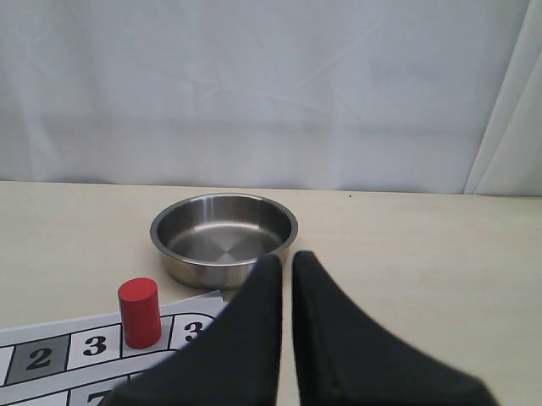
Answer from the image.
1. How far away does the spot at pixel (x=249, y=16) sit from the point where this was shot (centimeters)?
About 58.0 cm.
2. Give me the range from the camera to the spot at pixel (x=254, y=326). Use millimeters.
The camera is 77 mm from the spot at pixel (x=254, y=326).
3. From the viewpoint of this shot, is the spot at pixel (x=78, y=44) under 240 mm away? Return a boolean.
false
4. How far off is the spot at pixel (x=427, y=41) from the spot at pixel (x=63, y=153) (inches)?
Estimated: 23.0 in.
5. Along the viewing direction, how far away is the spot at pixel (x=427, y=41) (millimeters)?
Estimated at 599 mm.
